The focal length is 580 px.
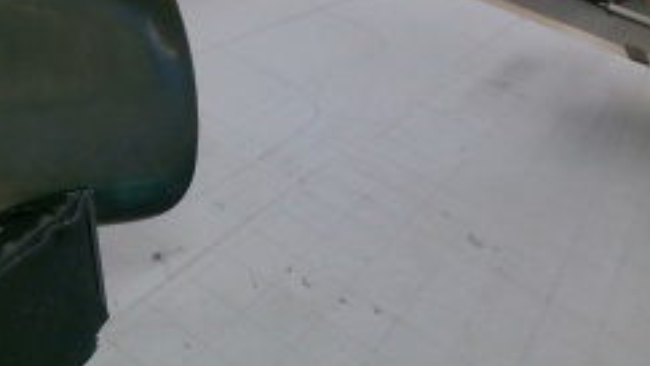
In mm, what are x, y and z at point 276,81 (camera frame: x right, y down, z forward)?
(-31, -65, 369)

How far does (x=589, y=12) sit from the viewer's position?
3061 millimetres

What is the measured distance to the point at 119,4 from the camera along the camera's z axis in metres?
0.144

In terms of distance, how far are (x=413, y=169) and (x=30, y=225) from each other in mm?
262

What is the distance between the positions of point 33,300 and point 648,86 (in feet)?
1.825

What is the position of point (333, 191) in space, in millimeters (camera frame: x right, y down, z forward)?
(4, 4, 289)

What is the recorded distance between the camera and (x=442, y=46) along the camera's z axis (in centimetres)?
47.8

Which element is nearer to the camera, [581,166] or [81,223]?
[81,223]

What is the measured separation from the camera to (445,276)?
25.7 centimetres

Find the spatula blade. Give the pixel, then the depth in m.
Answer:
[14, 49], 0.140 m

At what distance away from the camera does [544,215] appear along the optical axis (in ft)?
1.023

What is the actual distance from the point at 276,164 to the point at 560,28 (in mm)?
475

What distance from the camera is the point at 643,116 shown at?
45.4cm

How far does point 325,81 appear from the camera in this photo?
0.383 meters

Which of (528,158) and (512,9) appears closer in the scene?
(528,158)

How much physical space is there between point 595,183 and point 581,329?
13.3 cm

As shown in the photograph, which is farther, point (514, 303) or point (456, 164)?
point (456, 164)

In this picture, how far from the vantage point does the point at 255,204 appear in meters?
0.268
